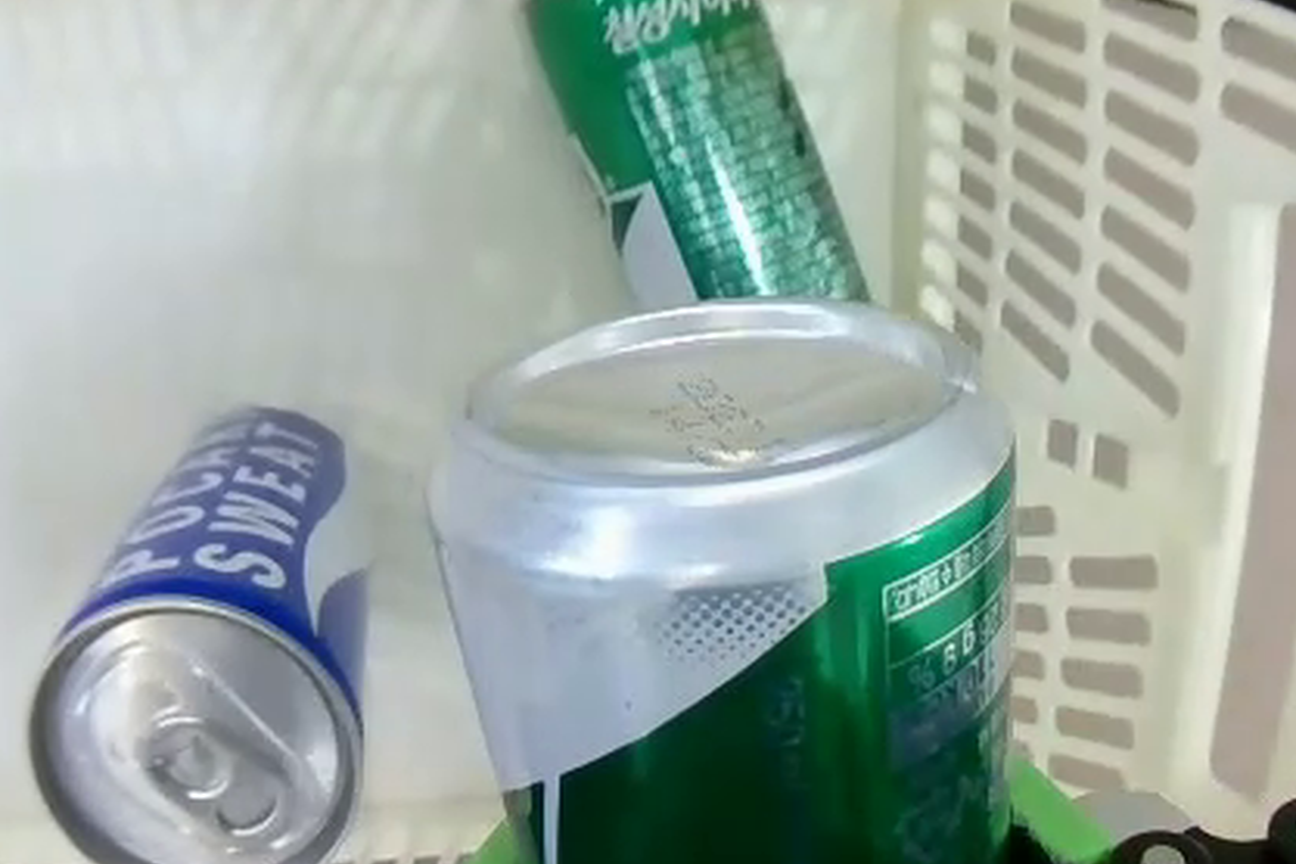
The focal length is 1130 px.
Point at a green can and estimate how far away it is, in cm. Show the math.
Location: (660, 54)
Edges: (597, 182), (800, 104)
Apparent size = sqrt((800 - 597)^2 + (182 - 104)^2) = 217 px
Physical size: about 4.8 cm
Depth = focal length * physical size / apparent size = 1130 * 4.8 / 217 = 25.0 cm
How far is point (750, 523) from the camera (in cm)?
8.8
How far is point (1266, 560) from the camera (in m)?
0.18
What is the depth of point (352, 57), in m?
0.26
